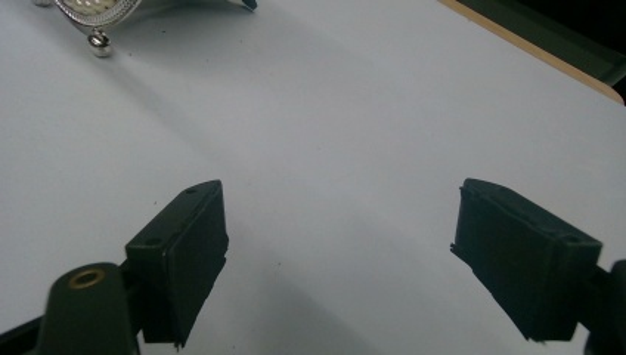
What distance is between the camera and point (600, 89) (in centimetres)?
38.3

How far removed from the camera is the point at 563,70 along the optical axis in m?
0.397

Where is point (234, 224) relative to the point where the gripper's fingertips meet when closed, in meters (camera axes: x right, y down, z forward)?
(-0.044, 0.014, 0.031)

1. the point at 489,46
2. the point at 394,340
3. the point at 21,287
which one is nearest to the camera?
the point at 21,287

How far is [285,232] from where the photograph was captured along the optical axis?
0.148m

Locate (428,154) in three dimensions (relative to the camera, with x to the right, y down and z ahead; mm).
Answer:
(75, -15, 208)

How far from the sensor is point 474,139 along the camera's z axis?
23.1cm

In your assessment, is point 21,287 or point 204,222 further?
point 21,287

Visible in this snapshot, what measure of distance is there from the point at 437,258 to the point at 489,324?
3.6 centimetres

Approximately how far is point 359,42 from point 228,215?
194 millimetres

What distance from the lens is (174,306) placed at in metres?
0.064

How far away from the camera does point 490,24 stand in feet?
1.393

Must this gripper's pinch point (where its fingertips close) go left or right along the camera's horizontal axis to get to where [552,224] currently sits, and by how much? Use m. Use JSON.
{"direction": "right", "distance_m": 0.044}

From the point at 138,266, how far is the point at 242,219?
8.4 centimetres

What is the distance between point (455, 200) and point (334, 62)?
0.425ft

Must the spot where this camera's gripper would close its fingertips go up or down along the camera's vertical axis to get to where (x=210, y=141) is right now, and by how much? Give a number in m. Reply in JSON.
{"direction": "up", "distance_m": 0.025}

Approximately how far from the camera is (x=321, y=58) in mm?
237

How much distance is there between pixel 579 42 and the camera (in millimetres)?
1428

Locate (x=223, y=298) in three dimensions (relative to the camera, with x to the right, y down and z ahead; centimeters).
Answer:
(-3.5, 4.7, 12.5)

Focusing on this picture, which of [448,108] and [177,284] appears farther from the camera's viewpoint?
[448,108]

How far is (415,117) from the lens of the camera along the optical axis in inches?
8.93

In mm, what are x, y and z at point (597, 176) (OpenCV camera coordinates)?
(222, 0, 248)

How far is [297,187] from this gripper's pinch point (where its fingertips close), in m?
0.055

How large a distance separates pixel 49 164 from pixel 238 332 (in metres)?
0.107

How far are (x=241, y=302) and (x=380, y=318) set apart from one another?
0.059 m

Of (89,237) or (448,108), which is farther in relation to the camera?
(448,108)

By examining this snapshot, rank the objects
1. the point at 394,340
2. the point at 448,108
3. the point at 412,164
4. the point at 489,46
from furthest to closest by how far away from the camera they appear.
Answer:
1. the point at 489,46
2. the point at 448,108
3. the point at 412,164
4. the point at 394,340
